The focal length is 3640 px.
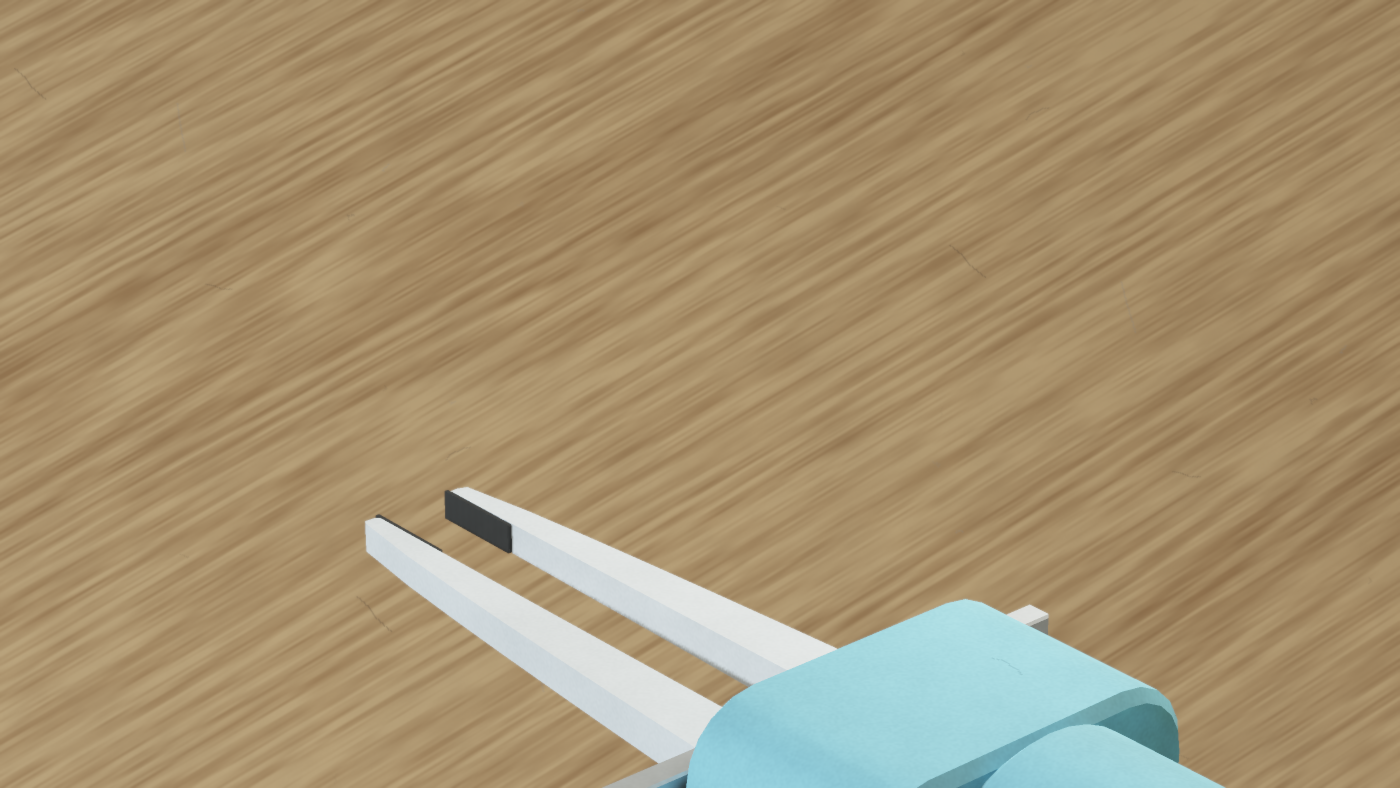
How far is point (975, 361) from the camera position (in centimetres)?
188.6

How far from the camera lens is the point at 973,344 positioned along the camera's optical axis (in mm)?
1890

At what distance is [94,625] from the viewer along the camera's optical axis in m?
1.831

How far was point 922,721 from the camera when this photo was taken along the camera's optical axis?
0.625 meters

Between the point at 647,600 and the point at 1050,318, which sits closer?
the point at 647,600

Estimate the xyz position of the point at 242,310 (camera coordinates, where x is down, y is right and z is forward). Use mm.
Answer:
(-44, -239, 1902)

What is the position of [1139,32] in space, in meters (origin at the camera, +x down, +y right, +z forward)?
(-0.195, 0.237, 1.964)

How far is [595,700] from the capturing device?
681 millimetres

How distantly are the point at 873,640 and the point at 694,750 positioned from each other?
4.1 centimetres

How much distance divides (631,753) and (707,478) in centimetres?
15.2

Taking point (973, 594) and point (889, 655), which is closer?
point (889, 655)

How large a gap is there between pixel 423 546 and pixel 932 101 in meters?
1.243

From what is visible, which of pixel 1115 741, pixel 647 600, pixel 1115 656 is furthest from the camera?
pixel 1115 656

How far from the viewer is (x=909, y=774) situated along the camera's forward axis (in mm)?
609

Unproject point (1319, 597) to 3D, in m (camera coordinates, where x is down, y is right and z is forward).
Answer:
(0.102, 0.312, 1.832)

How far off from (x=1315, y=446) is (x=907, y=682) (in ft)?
4.132

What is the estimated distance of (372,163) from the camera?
1936mm

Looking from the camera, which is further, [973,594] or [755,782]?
[973,594]

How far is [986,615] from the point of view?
0.661 metres

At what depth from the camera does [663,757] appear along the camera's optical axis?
666 mm

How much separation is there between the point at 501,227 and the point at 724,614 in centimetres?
122.7

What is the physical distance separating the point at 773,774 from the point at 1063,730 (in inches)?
1.96

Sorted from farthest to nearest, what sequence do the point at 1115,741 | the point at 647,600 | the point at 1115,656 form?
the point at 1115,656 → the point at 647,600 → the point at 1115,741
